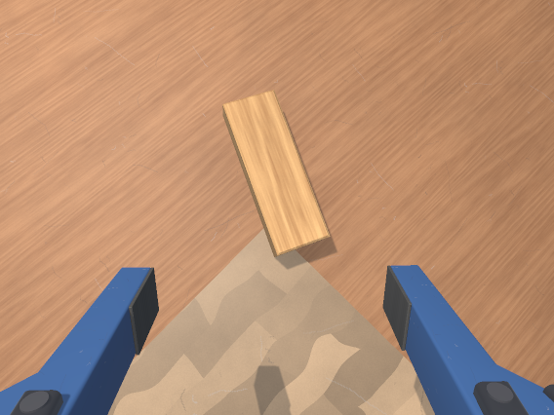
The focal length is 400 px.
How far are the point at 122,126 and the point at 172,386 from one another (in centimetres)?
16.2

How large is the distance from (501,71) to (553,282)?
158 millimetres

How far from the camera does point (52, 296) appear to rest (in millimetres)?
236

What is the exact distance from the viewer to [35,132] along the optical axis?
0.825 feet

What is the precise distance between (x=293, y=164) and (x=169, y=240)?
90 mm

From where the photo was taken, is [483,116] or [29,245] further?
[483,116]

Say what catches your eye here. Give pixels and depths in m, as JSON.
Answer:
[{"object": "block", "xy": [274, 172], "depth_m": 0.241}]

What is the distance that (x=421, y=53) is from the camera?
0.959ft

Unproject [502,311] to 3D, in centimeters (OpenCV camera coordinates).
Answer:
(15.2, 7.0, 26.6)

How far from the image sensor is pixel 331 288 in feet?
0.831

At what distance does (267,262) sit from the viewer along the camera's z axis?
25.2 centimetres

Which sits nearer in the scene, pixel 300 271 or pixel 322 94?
pixel 300 271

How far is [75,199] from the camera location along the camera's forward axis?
9.73 inches

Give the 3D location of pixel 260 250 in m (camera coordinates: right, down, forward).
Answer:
(-0.010, 0.027, 0.252)

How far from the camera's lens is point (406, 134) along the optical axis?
280 mm

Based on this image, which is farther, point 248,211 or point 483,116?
point 483,116

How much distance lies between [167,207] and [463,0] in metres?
0.270

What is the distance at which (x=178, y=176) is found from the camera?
257 mm
